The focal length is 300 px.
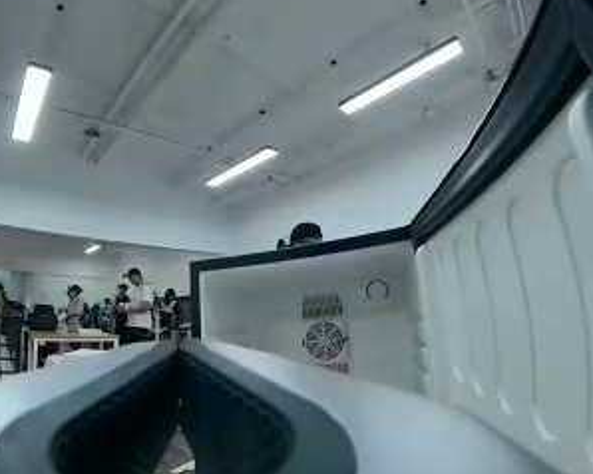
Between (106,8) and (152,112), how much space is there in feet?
4.935

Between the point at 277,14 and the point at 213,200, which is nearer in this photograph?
the point at 277,14

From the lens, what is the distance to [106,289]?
4680mm

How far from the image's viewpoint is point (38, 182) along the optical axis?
3119mm

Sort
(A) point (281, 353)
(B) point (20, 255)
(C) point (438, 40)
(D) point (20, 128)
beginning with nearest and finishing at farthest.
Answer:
(A) point (281, 353) → (D) point (20, 128) → (C) point (438, 40) → (B) point (20, 255)

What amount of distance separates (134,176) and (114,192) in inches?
18.48

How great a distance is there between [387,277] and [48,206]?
4.450 meters

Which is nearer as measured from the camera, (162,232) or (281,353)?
(281,353)

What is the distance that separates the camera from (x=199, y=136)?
3982 millimetres

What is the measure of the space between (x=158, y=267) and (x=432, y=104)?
5054mm

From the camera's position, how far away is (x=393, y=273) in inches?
26.48

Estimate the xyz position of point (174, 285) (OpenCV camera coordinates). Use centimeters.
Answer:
(-220.7, 96.9, 531.0)

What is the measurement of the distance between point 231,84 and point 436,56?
2105mm

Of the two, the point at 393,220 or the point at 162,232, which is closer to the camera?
the point at 393,220

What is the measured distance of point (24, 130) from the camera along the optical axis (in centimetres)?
192.3

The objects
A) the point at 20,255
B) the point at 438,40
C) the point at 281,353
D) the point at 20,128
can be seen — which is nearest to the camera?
the point at 281,353

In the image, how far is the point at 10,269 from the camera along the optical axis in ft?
12.692

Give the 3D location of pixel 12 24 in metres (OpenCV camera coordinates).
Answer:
(-2.488, -1.988, 1.500)

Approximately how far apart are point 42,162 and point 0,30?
2.136m

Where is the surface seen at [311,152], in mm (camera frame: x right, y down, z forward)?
(268, -1289, 4687)

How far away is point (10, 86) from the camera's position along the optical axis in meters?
2.100

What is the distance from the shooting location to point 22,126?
1.858 metres

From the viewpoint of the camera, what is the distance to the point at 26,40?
1714 millimetres
